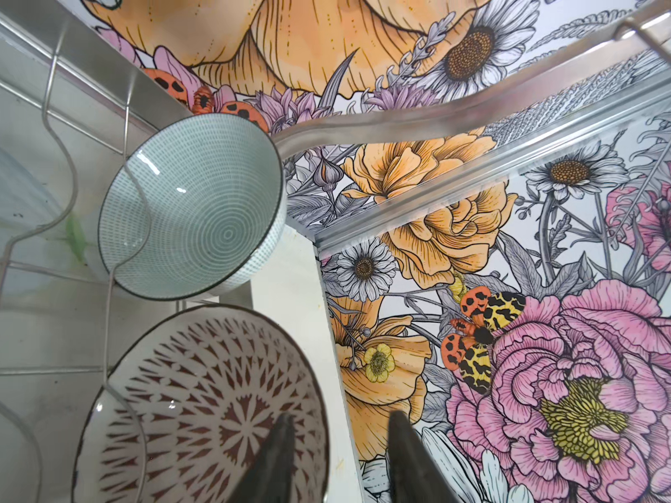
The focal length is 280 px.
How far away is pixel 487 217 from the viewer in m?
0.481

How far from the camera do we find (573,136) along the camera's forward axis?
0.440 metres

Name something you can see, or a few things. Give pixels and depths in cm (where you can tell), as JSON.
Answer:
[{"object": "dish rack", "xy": [55, 99]}, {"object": "mint bowl", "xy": [195, 204], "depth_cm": 18.6}]

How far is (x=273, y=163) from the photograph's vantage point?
160 millimetres

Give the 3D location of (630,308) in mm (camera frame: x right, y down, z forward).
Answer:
(402, 72, 371)

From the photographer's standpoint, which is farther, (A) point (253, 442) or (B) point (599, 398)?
(B) point (599, 398)

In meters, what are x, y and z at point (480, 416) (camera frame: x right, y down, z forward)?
(0.219, 0.234, 0.409)

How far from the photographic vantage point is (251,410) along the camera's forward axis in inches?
6.15

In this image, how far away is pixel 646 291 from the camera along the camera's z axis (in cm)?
36.9

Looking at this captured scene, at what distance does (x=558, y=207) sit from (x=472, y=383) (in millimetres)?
293

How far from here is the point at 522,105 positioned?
165 millimetres

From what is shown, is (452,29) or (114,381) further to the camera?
(452,29)

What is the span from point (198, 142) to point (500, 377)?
1.555 ft

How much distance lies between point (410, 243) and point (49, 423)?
0.491 meters

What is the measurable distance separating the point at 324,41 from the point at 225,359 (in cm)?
27.0

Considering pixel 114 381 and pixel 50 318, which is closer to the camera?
pixel 114 381

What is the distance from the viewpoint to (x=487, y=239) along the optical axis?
47.1 centimetres

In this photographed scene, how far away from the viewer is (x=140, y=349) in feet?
0.446
